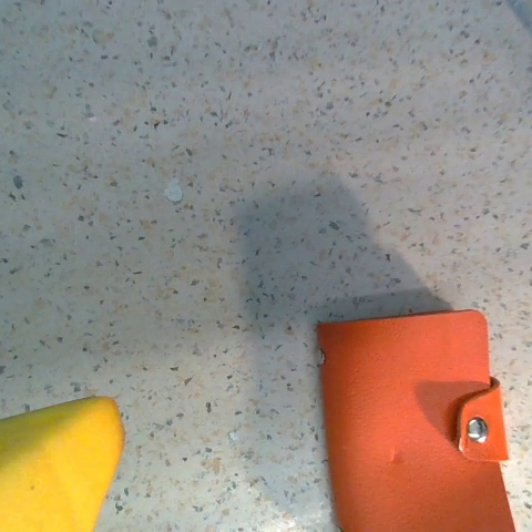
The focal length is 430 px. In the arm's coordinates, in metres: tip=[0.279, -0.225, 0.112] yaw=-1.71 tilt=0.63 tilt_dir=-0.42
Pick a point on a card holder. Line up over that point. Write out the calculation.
Card holder: pixel (412, 427)
Going straight down, the gripper lands at: (290, 370)
Gap right in the picture ≈ 0.050 m
Gap up in the picture ≈ -0.022 m
Picture right, in the arm's axes = (cos(yaw), sin(yaw)) = (cos(-1.71), sin(-1.71)) = (-0.139, -0.990)
Picture up, in the arm's axes = (-sin(yaw), cos(yaw)) = (0.990, -0.139)
Move = gap right × picture right + gap up × picture up = 0.050 × (-0.139, -0.990) + (-0.022) × (0.990, -0.139) = (-0.029, -0.046) m
Target = tip + move = (0.279, -0.225) + (-0.029, -0.046) = (0.250, -0.271) m
Length of the move = √((-0.029)² + (-0.046)²) = 0.054 m
Lined up before the move (within 0.02 m)? 0.054 ≥ 0.02, so no
